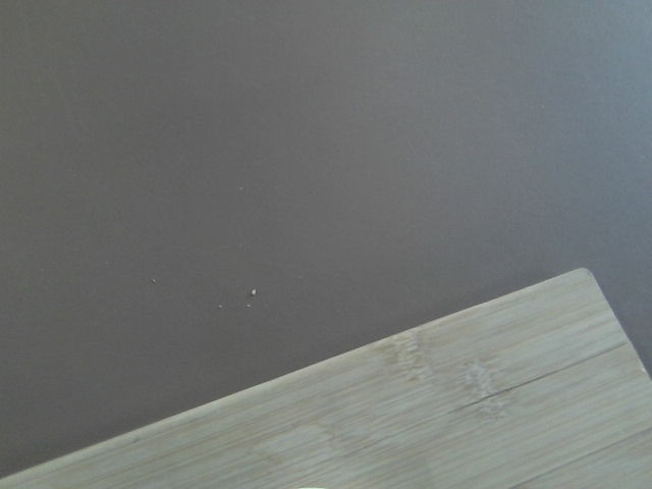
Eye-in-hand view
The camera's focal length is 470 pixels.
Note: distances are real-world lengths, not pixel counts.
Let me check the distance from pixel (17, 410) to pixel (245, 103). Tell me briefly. They're about 17.1 centimetres apart.
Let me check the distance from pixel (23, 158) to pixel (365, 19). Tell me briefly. They're about 19.1 centimetres apart.
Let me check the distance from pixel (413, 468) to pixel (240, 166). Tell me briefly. They're about 15.2 centimetres apart.
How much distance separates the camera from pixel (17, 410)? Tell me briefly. It's about 19.3 centimetres away.
